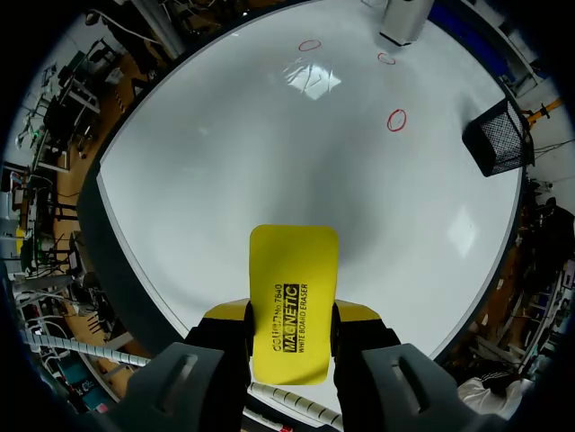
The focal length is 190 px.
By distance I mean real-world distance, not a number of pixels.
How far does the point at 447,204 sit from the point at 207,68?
365mm

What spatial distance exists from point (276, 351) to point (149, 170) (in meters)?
0.239

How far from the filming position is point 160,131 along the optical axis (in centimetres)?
18.7

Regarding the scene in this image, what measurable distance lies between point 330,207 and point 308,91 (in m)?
0.135

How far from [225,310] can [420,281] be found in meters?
0.188

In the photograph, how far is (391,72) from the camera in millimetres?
175

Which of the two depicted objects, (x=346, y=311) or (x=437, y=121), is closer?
(x=346, y=311)

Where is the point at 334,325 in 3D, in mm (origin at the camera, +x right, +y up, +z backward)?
(21, -52, -83)

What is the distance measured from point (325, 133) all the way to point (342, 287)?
151 millimetres

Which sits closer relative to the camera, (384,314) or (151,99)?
(384,314)

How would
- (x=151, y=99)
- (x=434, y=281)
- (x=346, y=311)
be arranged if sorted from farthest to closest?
(x=151, y=99) > (x=434, y=281) > (x=346, y=311)

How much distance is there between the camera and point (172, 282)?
0.576ft

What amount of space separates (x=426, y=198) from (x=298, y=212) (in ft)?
0.456

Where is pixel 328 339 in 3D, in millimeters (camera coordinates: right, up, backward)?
(20, -65, -87)

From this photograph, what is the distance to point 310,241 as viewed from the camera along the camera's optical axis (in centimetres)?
9.3

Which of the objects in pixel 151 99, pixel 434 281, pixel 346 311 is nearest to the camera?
pixel 346 311

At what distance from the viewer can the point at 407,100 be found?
17.2cm

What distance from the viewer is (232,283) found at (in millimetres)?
172

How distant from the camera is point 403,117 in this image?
0.171 metres

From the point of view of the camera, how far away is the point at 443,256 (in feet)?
0.527

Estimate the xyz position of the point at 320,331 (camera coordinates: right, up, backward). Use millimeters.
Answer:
(15, -59, -88)

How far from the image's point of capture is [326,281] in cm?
9.1

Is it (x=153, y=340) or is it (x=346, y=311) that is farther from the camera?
(x=153, y=340)
